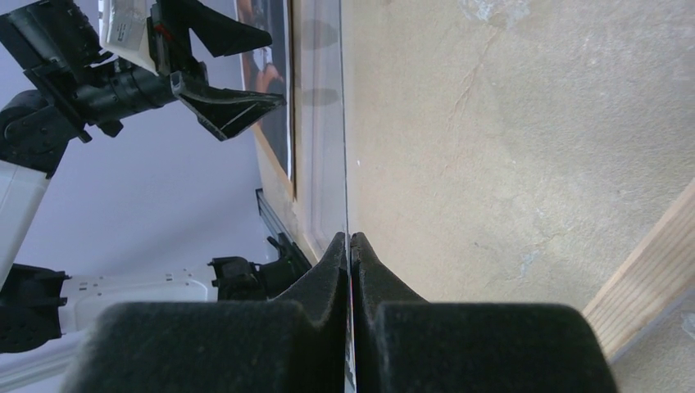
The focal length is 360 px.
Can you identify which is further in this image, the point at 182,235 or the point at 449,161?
the point at 182,235

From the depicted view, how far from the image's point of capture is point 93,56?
1.108 feet

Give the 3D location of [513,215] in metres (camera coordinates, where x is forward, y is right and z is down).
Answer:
(0.187, 0.084, 0.007)

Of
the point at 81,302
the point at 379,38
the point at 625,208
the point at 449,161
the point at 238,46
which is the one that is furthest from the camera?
the point at 81,302

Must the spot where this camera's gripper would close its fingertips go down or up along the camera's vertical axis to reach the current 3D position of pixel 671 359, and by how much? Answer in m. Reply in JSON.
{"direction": "down", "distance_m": 0.045}

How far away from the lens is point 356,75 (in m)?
0.303

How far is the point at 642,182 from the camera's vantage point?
0.425 feet

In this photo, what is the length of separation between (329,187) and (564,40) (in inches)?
12.03

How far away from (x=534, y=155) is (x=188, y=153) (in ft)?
2.400

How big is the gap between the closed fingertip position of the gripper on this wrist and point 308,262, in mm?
461

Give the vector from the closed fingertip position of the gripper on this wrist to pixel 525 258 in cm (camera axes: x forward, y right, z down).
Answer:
(3.7, 9.2, 1.4)

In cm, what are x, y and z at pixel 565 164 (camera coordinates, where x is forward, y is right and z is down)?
(15.5, 9.2, -1.7)

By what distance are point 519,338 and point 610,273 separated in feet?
0.491

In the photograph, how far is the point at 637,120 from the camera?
0.127m

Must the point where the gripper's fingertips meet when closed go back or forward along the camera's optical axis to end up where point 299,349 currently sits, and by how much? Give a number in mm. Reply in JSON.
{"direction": "back", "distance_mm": 112}

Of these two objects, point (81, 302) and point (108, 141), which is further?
point (108, 141)

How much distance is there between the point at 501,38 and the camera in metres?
0.168

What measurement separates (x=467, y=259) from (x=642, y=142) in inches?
4.79

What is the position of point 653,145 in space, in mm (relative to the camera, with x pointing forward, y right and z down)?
(124, 106, -20)

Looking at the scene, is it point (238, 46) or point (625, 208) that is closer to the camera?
point (625, 208)

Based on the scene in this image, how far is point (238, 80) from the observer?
72.7cm

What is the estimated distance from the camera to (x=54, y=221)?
683 mm

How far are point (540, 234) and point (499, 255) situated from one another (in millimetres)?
32

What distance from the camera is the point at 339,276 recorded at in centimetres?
9.5

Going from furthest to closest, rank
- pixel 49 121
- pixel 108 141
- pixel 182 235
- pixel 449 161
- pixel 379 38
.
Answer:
pixel 182 235 → pixel 108 141 → pixel 49 121 → pixel 379 38 → pixel 449 161

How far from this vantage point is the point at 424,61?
221 millimetres

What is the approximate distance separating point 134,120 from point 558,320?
0.802 metres
